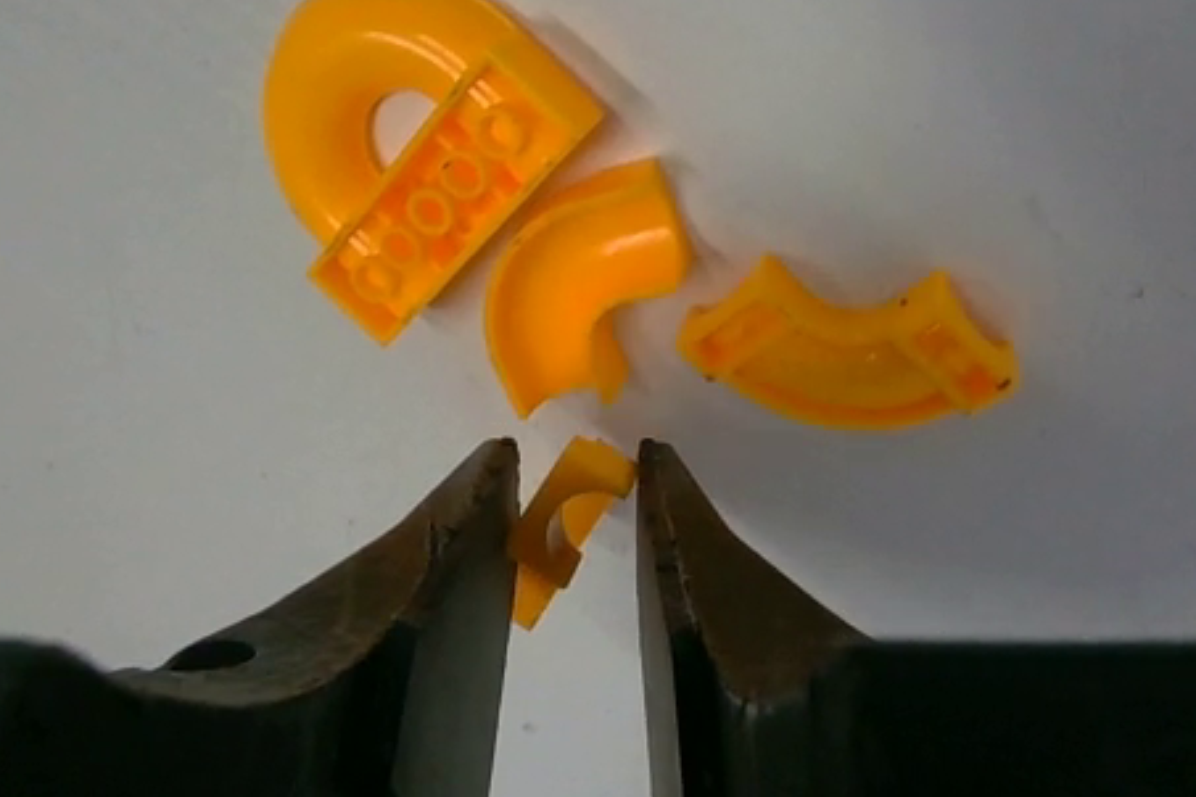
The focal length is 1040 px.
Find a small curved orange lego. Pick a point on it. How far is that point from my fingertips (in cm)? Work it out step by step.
Where the fingertips would meet: pixel (575, 464), depth ≈ 14.9 cm
Small curved orange lego: pixel (389, 30), depth ≈ 13.2 cm
Ahead = object depth - fingertip depth = 13.2 - 14.9 = -1.7 cm
Right of the fingertips ≈ -2.3 cm
Down from the fingertips ≈ -5.7 cm
Distance = sqrt(ahead^2 + right^2 + down^2) = sqrt((-1.7)^2 + (-2.3)^2 + (-5.7)^2) = 6.4 cm
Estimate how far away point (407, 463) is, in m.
0.18
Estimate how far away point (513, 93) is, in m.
0.13
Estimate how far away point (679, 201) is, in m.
0.14
